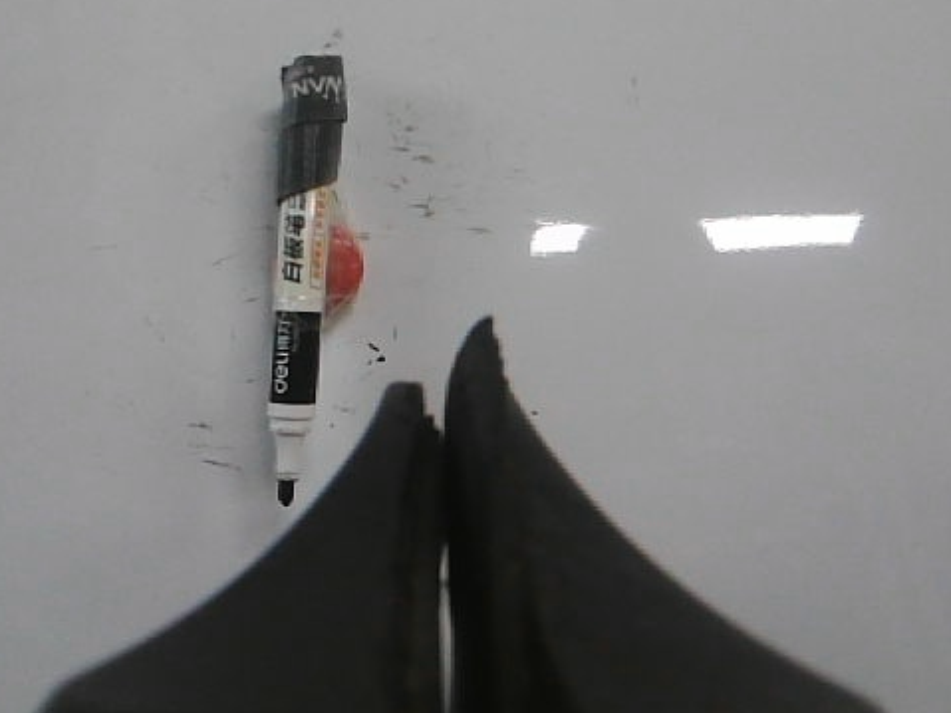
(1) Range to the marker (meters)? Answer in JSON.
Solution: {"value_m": 0.300}
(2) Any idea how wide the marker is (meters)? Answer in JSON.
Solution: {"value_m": 0.016}
